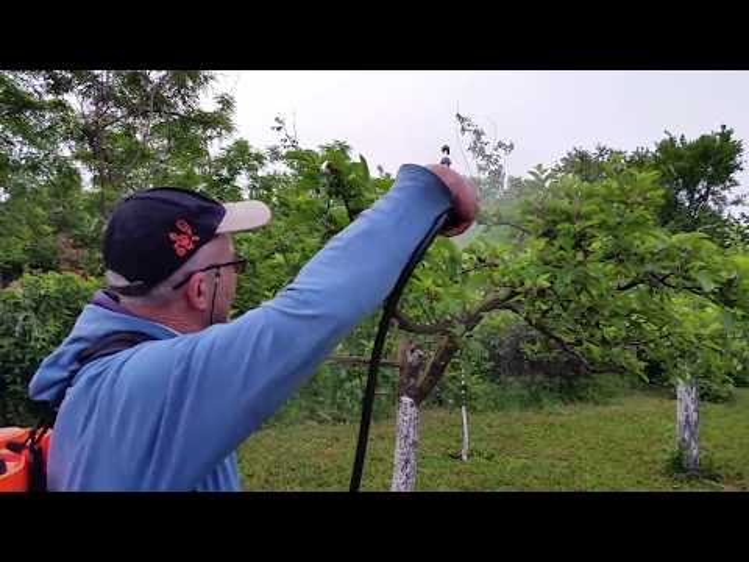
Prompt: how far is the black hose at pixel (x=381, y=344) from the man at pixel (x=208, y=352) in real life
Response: 1.1 feet

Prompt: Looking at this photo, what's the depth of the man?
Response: 3.7 feet

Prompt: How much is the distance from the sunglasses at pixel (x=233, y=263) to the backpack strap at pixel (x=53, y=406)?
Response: 1.2 feet

